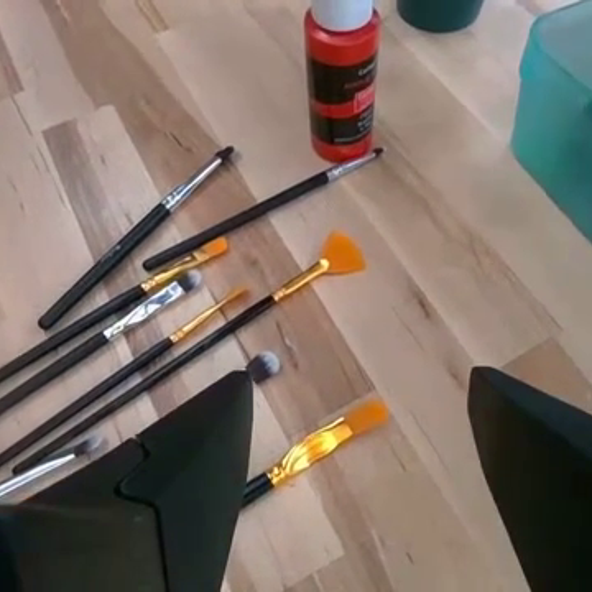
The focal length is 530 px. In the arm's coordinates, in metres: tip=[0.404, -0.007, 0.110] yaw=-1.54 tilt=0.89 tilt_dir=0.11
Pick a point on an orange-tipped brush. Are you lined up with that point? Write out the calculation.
Orange-tipped brush: at (369, 416)
Going straight down, the gripper lands at: (375, 492)
Offset right in the image ≈ -0.002 m
Offset up in the image ≈ 0.029 m
Image right, in the arm's axes = (cos(yaw), sin(yaw)) = (cos(-1.54), sin(-1.54)) = (0.031, -1.000)
Image up, in the arm's axes = (-sin(yaw), cos(yaw)) = (1.000, 0.031)
Move = offset right · image right + offset up · image up = -0.002 · (0.031, -1.000) + 0.029 · (1.000, 0.031) = (0.029, 0.003) m
Goal = tip + move = (0.404, -0.007) + (0.029, 0.003) = (0.433, -0.004) m
Length of the move = √(0.029² + 0.003²) = 0.029 m
Lined up (within 0.02 m)? 0.029 ≥ 0.02, so no
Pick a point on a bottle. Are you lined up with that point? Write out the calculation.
Bottle: at (329, 63)
Going straight down, the gripper lands at: (375, 492)
Offset right in the image ≈ -0.012 m
Offset up in the image ≈ 0.170 m
Image right, in the arm's axes = (cos(yaw), sin(yaw)) = (cos(-1.54), sin(-1.54)) = (0.031, -1.000)
Image up, in the arm's axes = (-sin(yaw), cos(yaw)) = (1.000, 0.031)
Move = offset right · image right + offset up · image up = -0.012 · (0.031, -1.000) + 0.170 · (1.000, 0.031) = (0.170, 0.017) m
Goal = tip + move = (0.404, -0.007) + (0.170, 0.017) = (0.574, 0.010) m
Length of the move = √(0.170² + 0.017²) = 0.171 m
Lined up (within 0.02 m)? 0.171 ≥ 0.02, so no
